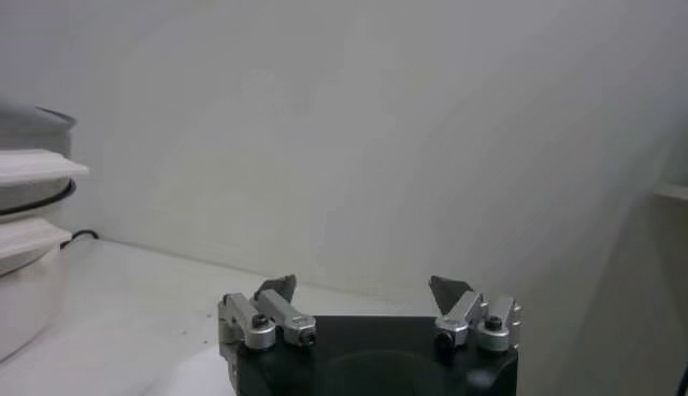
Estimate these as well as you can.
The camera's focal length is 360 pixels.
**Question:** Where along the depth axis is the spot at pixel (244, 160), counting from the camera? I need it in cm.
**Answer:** 58.9 cm

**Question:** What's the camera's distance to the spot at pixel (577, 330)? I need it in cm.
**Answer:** 60.2 cm

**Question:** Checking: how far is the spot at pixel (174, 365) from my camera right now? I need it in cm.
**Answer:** 35.7 cm

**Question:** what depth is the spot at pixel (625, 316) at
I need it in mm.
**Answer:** 589 mm

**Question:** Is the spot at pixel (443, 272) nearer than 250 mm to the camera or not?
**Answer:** No

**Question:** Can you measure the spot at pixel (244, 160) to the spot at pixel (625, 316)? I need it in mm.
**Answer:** 684 mm

